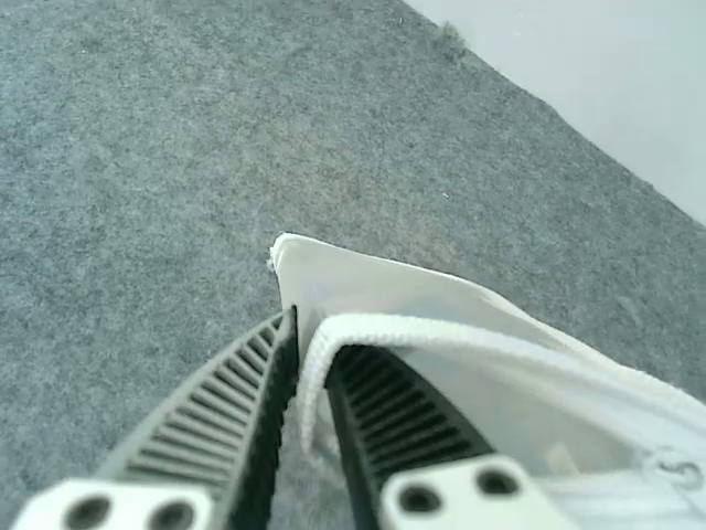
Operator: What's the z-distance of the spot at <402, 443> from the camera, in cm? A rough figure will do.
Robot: About 9 centimetres
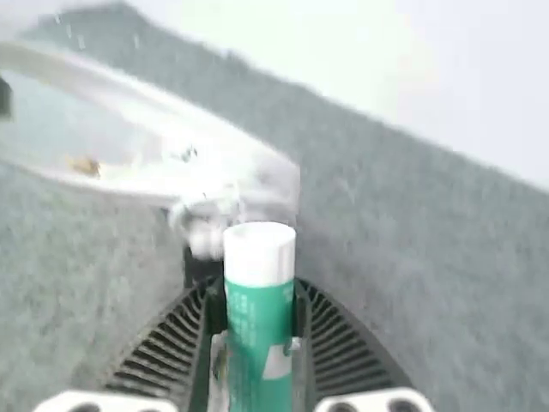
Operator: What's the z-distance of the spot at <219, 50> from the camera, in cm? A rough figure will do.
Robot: About 53 centimetres
